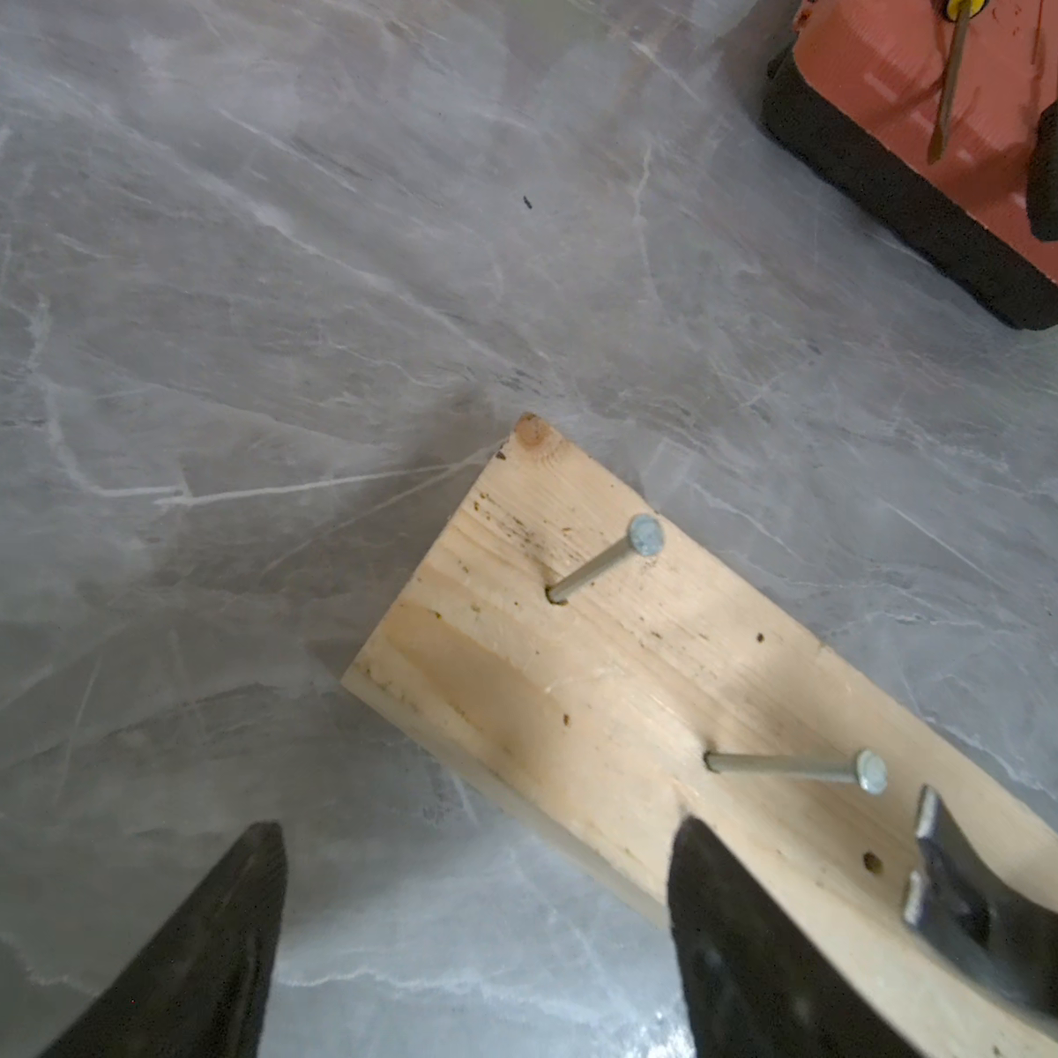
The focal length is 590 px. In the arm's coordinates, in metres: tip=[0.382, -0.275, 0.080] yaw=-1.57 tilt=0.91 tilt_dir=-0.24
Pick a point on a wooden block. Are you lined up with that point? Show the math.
Wooden block: pixel (576, 703)
Going straight down, the gripper lands at: (399, 833)
Error right in the picture ≈ 0.032 m
Error up in the picture ≈ 0.027 m
Picture right, in the arm's axes = (cos(yaw), sin(yaw)) = (cos(-1.57), sin(-1.57)) = (0.001, -1.000)
Picture up, in the arm's axes = (-sin(yaw), cos(yaw)) = (1.000, 0.001)
Move = error right * picture right + error up * picture up = 0.032 * (0.001, -1.000) + 0.027 * (1.000, 0.001) = (0.027, -0.032) m
Target = tip + move = (0.382, -0.275) + (0.027, -0.032) = (0.409, -0.307) m
Distance to move = sqrt(0.027^2 + (-0.032)^2) = 0.042 m
Lined up (within 0.02 m)? 0.042 >= 0.02, so no
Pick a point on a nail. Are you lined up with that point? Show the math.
Nail: pixel (734, 762)
Going straight down, the gripper lands at: (399, 833)
Error right in the picture ≈ 0.070 m
Error up in the picture ≈ 0.015 m
Picture right, in the arm's axes = (cos(yaw), sin(yaw)) = (cos(-1.57), sin(-1.57)) = (0.001, -1.000)
Picture up, in the arm's axes = (-sin(yaw), cos(yaw)) = (1.000, 0.001)
Move = error right * picture right + error up * picture up = 0.070 * (0.001, -1.000) + 0.015 * (1.000, 0.001) = (0.015, -0.070) m
Target = tip + move = (0.382, -0.275) + (0.015, -0.070) = (0.397, -0.345) m
Distance to move = sqrt(0.015^2 + (-0.070)^2) = 0.072 m
Lined up (within 0.02 m)? 0.072 >= 0.02, so no
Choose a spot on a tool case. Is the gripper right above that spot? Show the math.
Tool case: pixel (858, 75)
Going straight down, the gripper lands at: (399, 833)
Error right in the picture ≈ 0.182 m
Error up in the picture ≈ 0.284 m
Picture right, in the arm's axes = (cos(yaw), sin(yaw)) = (cos(-1.57), sin(-1.57)) = (0.001, -1.000)
Picture up, in the arm's axes = (-sin(yaw), cos(yaw)) = (1.000, 0.001)
Move = error right * picture right + error up * picture up = 0.182 * (0.001, -1.000) + 0.284 * (1.000, 0.001) = (0.284, -0.182) m
Target = tip + move = (0.382, -0.275) + (0.284, -0.182) = (0.666, -0.457) m
Distance to move = sqrt(0.284^2 + (-0.182)^2) = 0.337 m
Lined up (within 0.02 m)? 0.337 >= 0.02, so no
